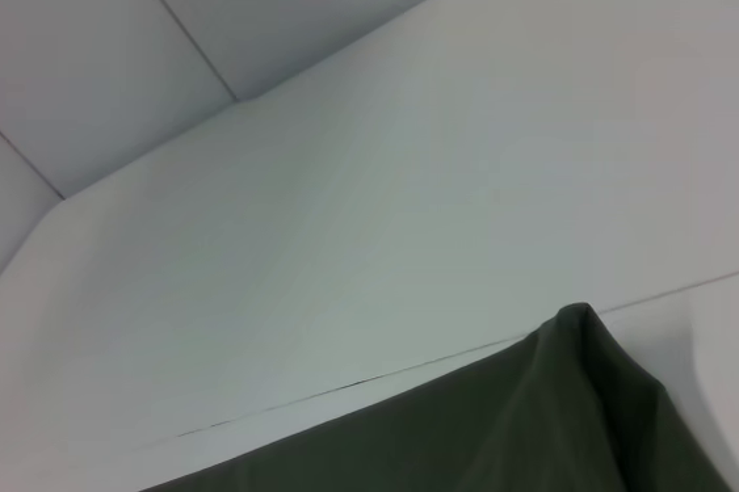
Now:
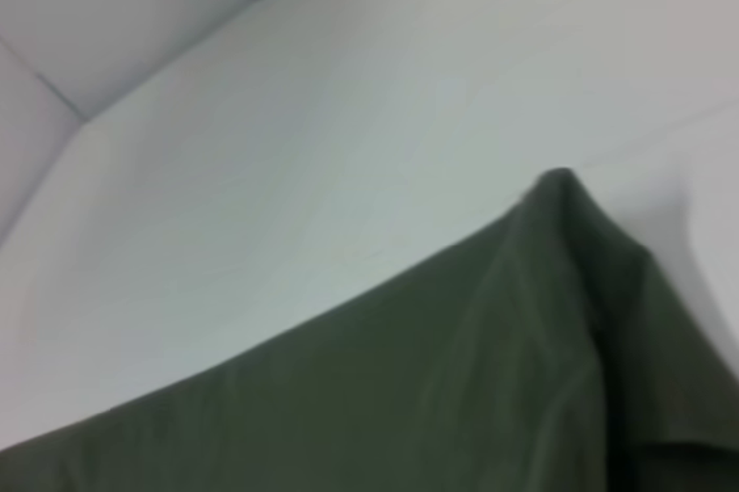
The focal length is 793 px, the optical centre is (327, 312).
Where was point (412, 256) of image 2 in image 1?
[372, 401]
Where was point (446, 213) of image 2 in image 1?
[405, 360]
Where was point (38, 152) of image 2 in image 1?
[12, 228]
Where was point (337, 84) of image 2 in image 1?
[310, 205]
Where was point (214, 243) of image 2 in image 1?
[183, 354]
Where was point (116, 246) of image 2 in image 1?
[85, 340]
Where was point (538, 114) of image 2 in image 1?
[493, 273]
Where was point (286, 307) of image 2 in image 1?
[250, 436]
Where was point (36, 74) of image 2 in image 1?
[15, 151]
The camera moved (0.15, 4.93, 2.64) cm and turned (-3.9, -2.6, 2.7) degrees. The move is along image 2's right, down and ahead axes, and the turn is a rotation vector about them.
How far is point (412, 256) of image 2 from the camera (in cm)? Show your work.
Same point in image 1: (372, 401)
Lens distortion: small
Corrected for the turn = (372, 401) rotated by (3.9, 2.6, -2.7) degrees = (411, 344)
Shift in y = 344 - 256 = 88 px
Pixels from centre = 344 - 312 = 32 px
Depth = (focal length * move down - pixels from centre * move ahead) / shift = (793 * 4.93 - 32 * 2.64) / 88 = (3909.49 - 84.48) / 88 = 3825.01 / 88 = 43.5 cm
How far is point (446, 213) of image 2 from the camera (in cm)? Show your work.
Same point in image 1: (405, 360)
Lens distortion: small
Corrected for the turn = (405, 360) rotated by (3.9, 2.6, -2.7) degrees = (442, 301)
Shift in y = 301 - 213 = 88 px
Pixels from centre = 301 - 312 = -11 px
Depth = (focal length * move down - pixels from centre * move ahead) / shift = (793 * 4.93 - (-11) * 2.64) / 88 = (3909.49 - (-29.04)) / 88 = 3938.53 / 88 = 44.8 cm
